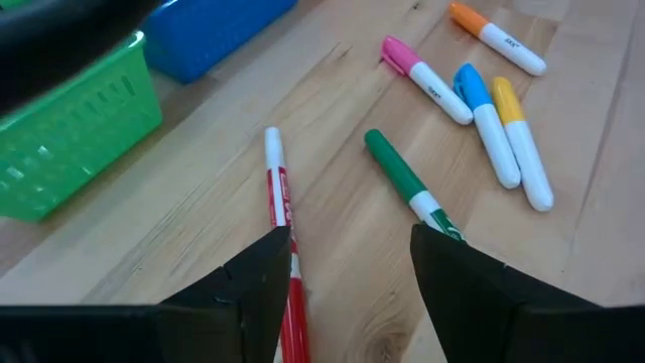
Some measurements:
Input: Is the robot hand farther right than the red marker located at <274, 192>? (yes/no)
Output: Yes
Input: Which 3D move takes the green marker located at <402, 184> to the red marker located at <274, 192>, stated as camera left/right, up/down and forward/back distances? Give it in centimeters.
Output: Left 6.2 cm; down 0.4 cm; forward 0.1 cm
